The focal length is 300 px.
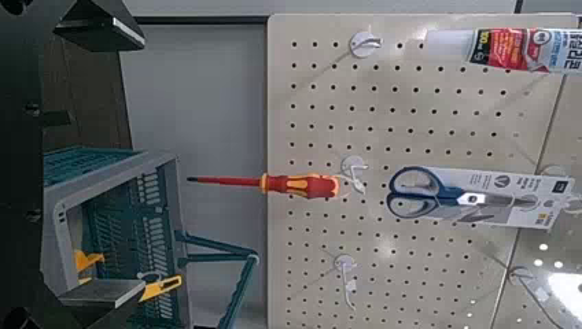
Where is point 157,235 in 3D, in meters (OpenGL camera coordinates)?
(-0.199, -0.099, -0.436)

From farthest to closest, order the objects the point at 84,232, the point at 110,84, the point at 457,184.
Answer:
1. the point at 110,84
2. the point at 84,232
3. the point at 457,184

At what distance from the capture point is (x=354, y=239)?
1.621 feet

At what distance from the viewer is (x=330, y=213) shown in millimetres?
486

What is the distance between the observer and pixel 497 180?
35.1 centimetres

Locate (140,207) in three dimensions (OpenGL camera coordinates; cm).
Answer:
(-21.9, -5.7, -42.8)

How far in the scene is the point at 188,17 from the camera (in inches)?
16.97

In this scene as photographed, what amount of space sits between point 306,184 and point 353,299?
0.275 metres

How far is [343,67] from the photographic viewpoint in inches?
16.54

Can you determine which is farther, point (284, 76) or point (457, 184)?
point (284, 76)

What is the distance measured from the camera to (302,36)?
415 millimetres

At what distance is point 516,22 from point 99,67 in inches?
23.78

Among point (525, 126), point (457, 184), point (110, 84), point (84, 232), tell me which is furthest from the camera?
point (110, 84)

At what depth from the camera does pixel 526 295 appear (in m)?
0.490

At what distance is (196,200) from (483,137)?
1.576ft

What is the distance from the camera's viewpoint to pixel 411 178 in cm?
45.3

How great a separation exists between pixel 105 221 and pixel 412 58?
500 mm

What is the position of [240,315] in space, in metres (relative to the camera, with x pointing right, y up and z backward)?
(-0.108, -0.310, -0.619)

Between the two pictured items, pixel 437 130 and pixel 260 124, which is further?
pixel 260 124

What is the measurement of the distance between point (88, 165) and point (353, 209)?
366 millimetres

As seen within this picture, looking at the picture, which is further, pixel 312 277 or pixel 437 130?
pixel 312 277

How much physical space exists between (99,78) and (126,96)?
47 mm

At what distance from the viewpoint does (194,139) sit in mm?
515
